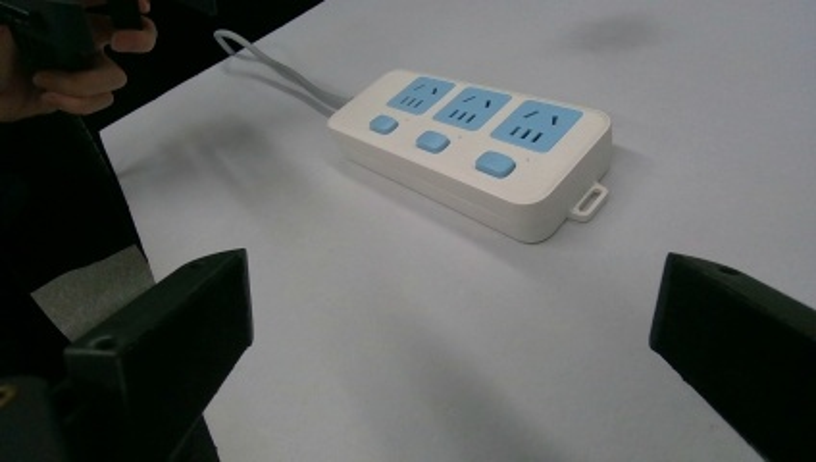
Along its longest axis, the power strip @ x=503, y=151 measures 16.3 cm.
